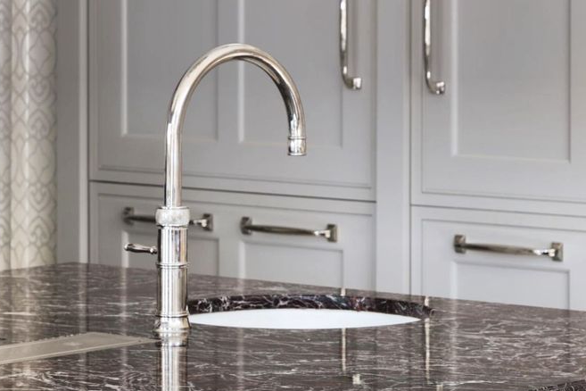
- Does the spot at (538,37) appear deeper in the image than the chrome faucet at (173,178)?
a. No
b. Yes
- b. Yes
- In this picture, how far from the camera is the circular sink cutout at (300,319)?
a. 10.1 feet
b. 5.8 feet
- a. 10.1 feet
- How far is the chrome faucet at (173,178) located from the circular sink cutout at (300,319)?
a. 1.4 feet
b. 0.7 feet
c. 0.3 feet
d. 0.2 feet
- a. 1.4 feet
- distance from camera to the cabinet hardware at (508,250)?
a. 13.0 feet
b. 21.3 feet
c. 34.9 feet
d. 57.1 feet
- a. 13.0 feet
